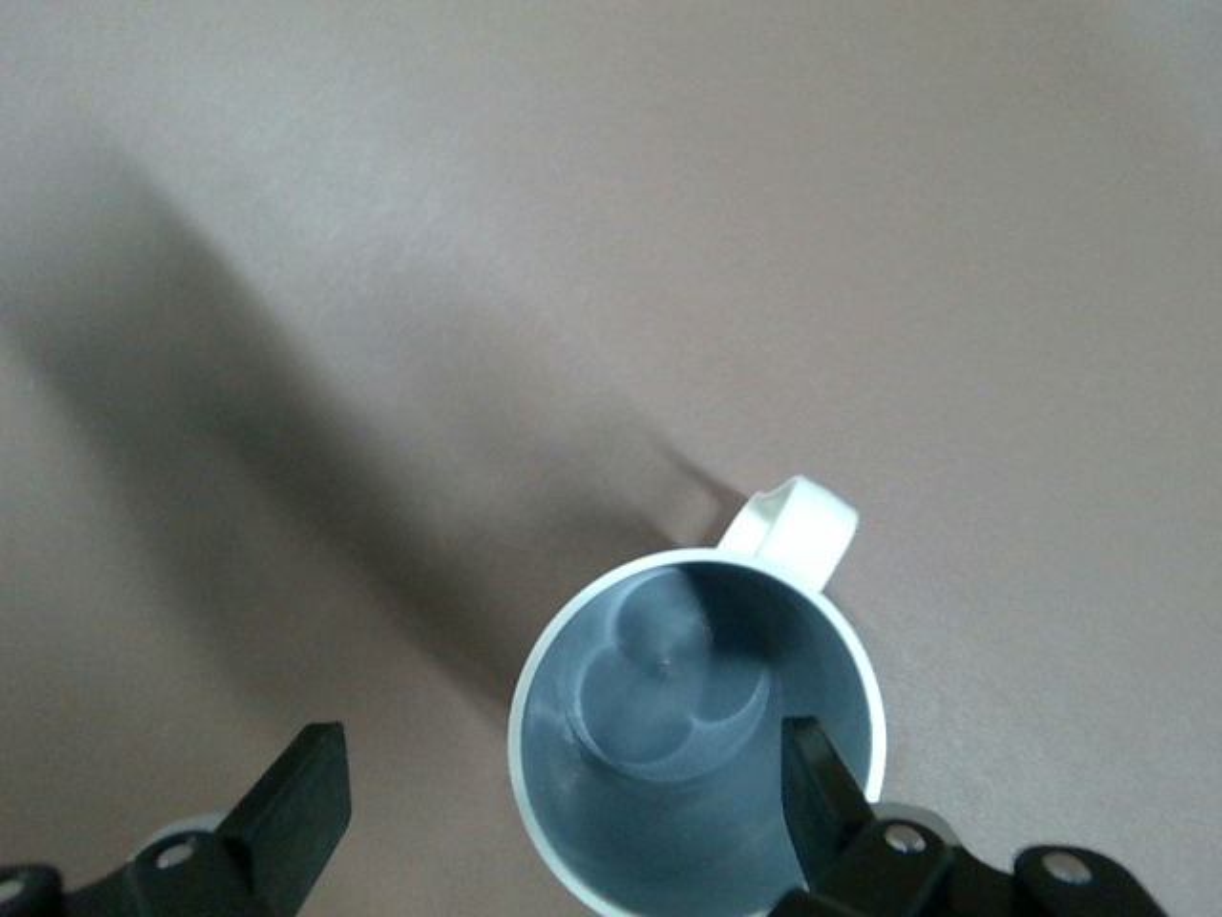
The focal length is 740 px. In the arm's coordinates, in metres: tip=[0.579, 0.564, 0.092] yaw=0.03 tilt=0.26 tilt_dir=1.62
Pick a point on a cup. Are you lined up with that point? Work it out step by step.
Cup: pixel (659, 682)
Spot straight below the gripper: (582, 679)
Gap right in the image ≈ 0.026 m
Gap up in the image ≈ -0.002 m
Image right, in the arm's axes = (cos(yaw), sin(yaw)) = (cos(0.03), sin(0.03)) = (1.000, 0.030)
Image up, in the arm's axes = (-sin(yaw), cos(yaw)) = (-0.030, 1.000)
Move = gap right × image right + gap up × image up = 0.026 × (1.000, 0.030) + (-0.002) × (-0.030, 1.000) = (0.026, -0.001) m
Target = tip + move = (0.579, 0.564) + (0.026, -0.001) = (0.605, 0.563) m
Distance to move = √(0.026² + (-0.001)²) = 0.026 m
Lined up (within 0.02 m)? 0.026 ≥ 0.02, so no
